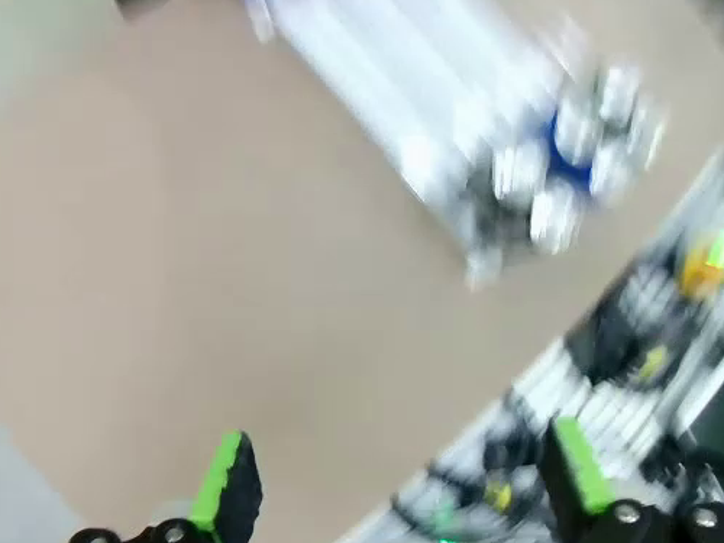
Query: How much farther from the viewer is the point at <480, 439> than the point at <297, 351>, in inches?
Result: 7.7
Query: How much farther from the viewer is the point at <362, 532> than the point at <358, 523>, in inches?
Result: 5.6
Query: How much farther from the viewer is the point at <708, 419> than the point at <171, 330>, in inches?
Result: 8.8
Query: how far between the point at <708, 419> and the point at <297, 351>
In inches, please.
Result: 26.6
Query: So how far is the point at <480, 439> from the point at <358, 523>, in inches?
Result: 10.0
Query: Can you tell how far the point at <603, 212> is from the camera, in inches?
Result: 22.7
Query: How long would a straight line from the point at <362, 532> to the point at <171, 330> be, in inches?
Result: 15.4
